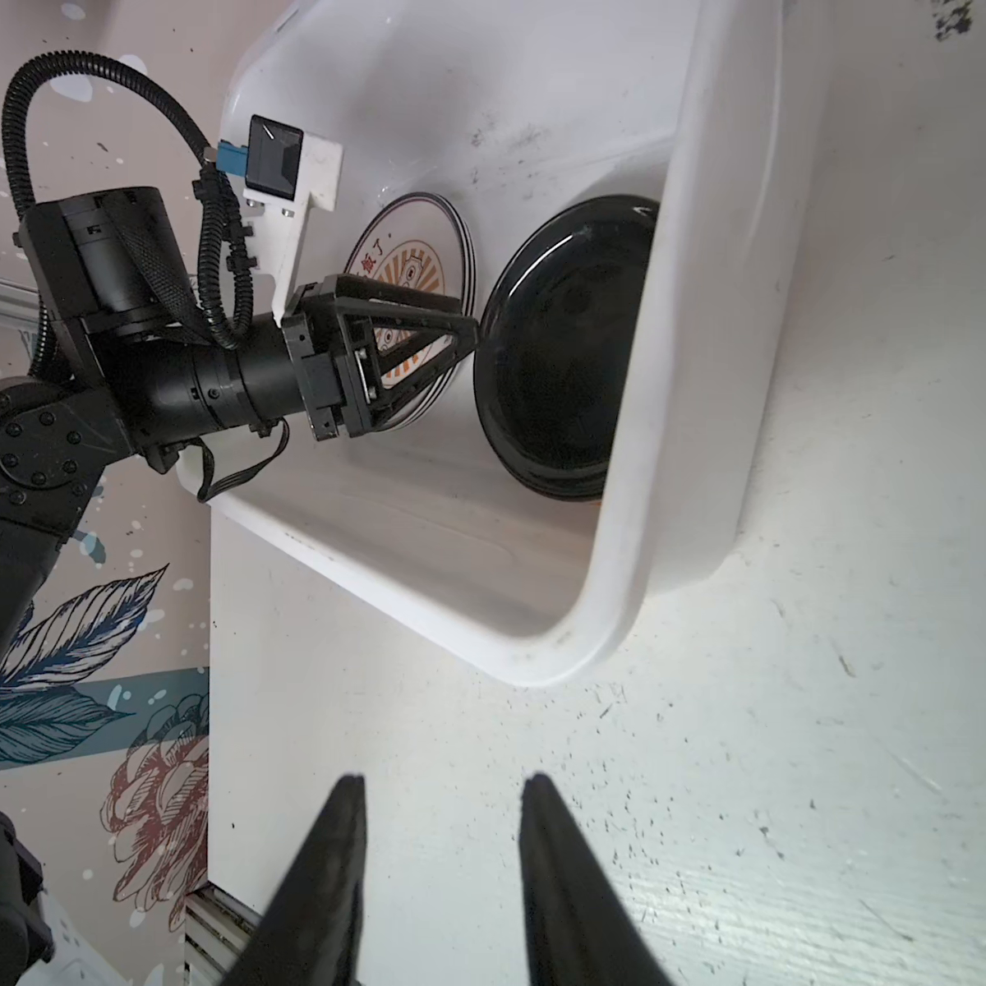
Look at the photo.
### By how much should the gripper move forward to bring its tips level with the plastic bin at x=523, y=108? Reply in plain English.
Counting only the direction the gripper points, the plastic bin at x=523, y=108 is ahead of the jaw tips by 15.0 inches.

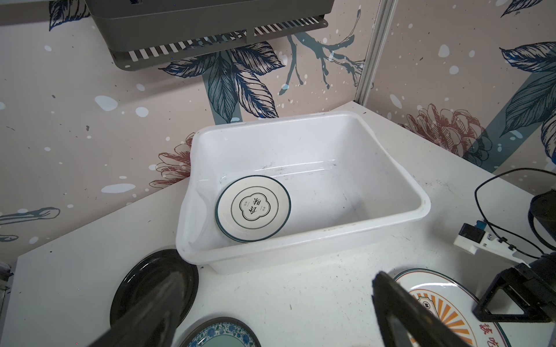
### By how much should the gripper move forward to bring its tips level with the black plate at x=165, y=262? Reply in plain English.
Counting only the direction the gripper points, the black plate at x=165, y=262 is ahead of the jaw tips by 8.6 inches.

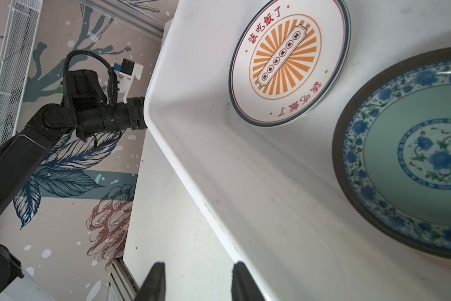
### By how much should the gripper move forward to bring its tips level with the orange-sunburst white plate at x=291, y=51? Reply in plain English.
Counting only the direction the gripper points, the orange-sunburst white plate at x=291, y=51 is ahead of the jaw tips by 10.5 inches.

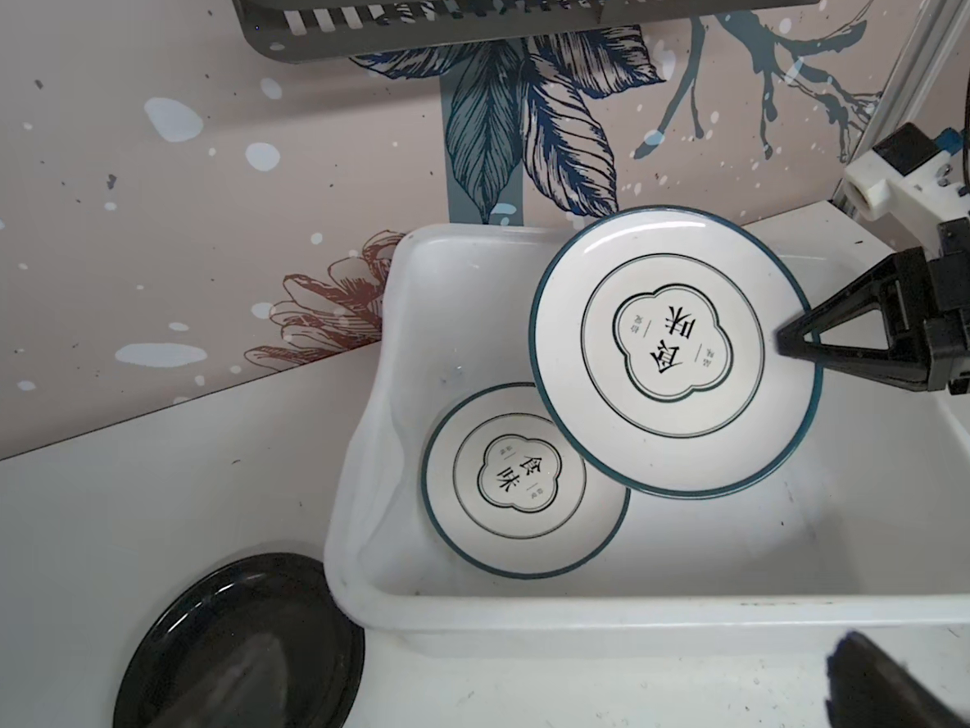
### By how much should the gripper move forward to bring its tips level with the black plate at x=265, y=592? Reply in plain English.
Counting only the direction the gripper points, the black plate at x=265, y=592 is ahead of the jaw tips by 8.9 inches.

